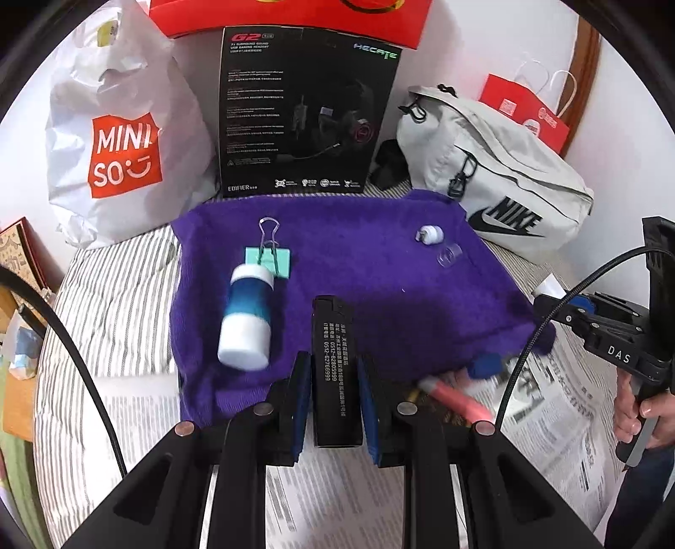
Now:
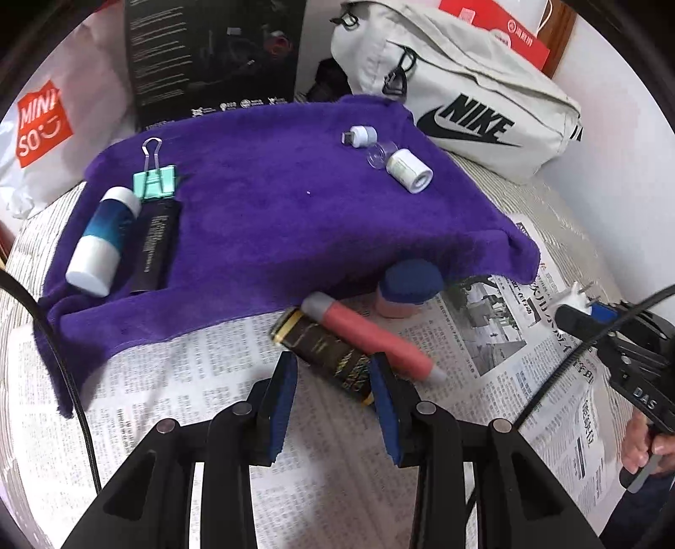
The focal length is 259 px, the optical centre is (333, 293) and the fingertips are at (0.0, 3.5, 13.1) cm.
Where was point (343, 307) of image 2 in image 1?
[443, 382]
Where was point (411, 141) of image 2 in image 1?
[466, 239]
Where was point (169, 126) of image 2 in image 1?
[263, 199]
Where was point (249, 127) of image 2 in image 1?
[338, 214]
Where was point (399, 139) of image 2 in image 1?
[458, 238]
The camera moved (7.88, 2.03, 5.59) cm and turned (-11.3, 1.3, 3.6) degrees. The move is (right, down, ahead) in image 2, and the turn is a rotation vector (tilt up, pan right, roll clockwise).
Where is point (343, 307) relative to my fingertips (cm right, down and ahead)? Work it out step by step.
Match in image 1: (443, 382)
Lens distortion: too large to triangulate
Depth ≈ 13.5 cm
Right of the camera = (x - centre x) · depth / focal length = (343 - 333) · 13.5 / 259 = 0.5 cm
Down from the camera = (y - centre y) · depth / focal length = (307 - 293) · 13.5 / 259 = 0.7 cm
From the fingertips = (right, down, depth) - fingertips = (0.5, 0.7, 13.5) - (0.0, 3.5, 13.1) = (0.5, -2.8, 0.4) cm
Is that point where the fingertips would close? no
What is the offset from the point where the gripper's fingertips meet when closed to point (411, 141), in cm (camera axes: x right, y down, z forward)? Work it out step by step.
Match in image 1: (466, 239)
Lens distortion: too large to triangulate
Depth ≈ 22.7 cm
Right of the camera ≈ 8.2 cm
Down from the camera ≈ -15.9 cm
From the fingertips = (right, down, depth) - fingertips = (8.2, -15.9, 22.7) - (0.0, 3.5, 13.1) = (8.2, -19.4, 9.6) cm
Is that point where the fingertips would close? no
